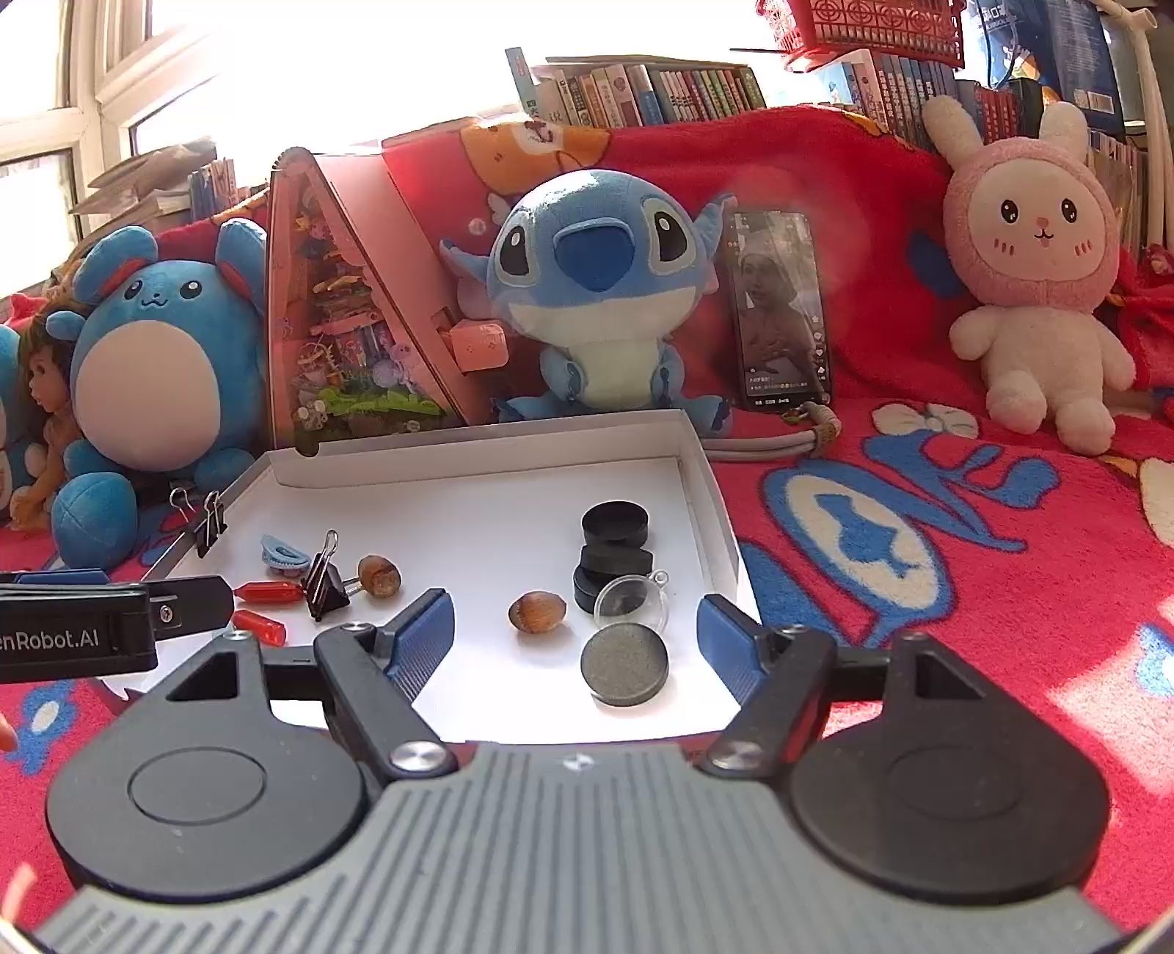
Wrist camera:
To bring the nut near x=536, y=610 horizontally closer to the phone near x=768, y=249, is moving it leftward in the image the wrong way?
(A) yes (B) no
(A)
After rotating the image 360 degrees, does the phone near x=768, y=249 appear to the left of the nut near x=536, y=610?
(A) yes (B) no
(B)
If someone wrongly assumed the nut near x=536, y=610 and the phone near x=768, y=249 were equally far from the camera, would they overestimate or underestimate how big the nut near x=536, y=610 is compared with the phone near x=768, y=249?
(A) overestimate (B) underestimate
(A)
